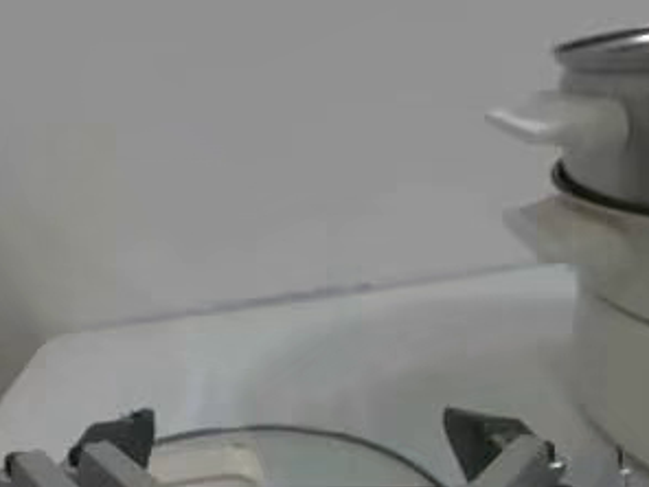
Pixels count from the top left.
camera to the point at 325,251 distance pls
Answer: 27.7 inches
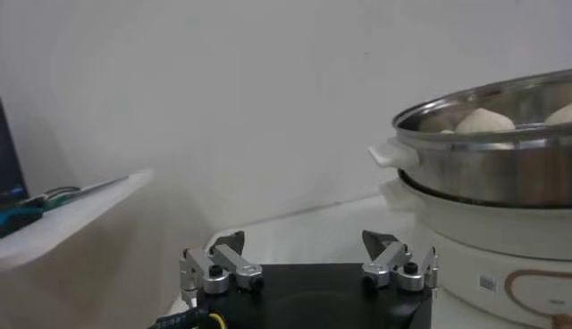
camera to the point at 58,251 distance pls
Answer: 32.0 inches
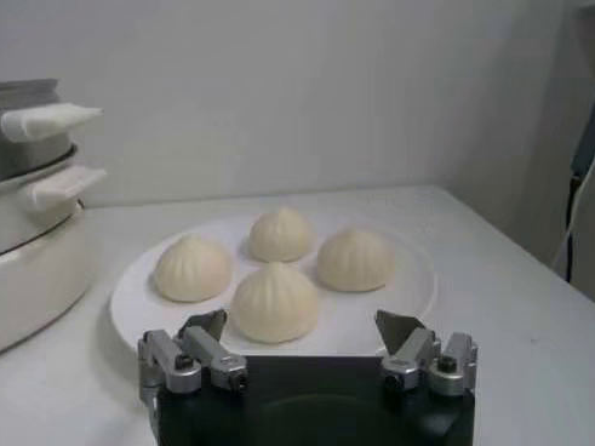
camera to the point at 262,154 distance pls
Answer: 26.6 inches
